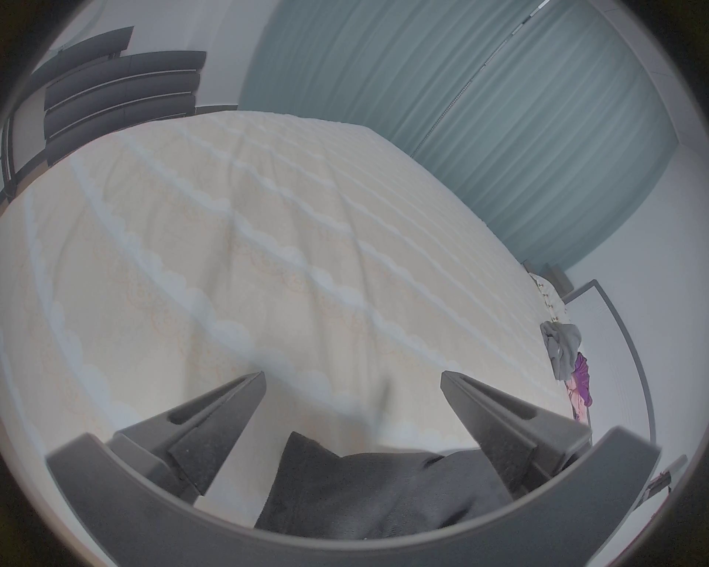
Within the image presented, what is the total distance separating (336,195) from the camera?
0.250 meters

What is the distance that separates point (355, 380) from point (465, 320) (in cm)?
19.7

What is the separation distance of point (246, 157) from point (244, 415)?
0.919ft

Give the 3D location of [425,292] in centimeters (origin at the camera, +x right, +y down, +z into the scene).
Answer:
(8.8, 1.1, 22.5)

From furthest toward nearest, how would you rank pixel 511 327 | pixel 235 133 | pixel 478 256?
pixel 478 256
pixel 511 327
pixel 235 133

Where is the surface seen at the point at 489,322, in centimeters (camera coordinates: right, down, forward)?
(23.5, 6.7, 28.3)

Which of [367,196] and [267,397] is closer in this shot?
[267,397]

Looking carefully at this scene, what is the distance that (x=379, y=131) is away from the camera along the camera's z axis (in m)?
1.141

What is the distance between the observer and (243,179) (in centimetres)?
17.8

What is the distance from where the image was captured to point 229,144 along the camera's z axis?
0.204 m

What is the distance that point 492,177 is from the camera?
1059mm

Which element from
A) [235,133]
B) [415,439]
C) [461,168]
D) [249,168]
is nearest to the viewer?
[415,439]

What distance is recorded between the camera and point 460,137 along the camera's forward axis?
0.981 metres

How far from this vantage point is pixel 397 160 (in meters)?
0.673

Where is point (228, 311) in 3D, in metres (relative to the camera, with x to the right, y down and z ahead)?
(-0.078, 0.017, 0.107)

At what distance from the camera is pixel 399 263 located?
0.232 metres

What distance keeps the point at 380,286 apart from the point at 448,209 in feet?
1.829

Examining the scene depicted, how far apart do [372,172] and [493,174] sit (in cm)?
124.9

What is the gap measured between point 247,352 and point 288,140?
1.221 feet

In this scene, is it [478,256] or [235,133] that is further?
[478,256]

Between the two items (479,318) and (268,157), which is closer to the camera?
(268,157)

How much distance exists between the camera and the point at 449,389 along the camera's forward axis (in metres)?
0.084

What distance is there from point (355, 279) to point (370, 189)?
228 millimetres
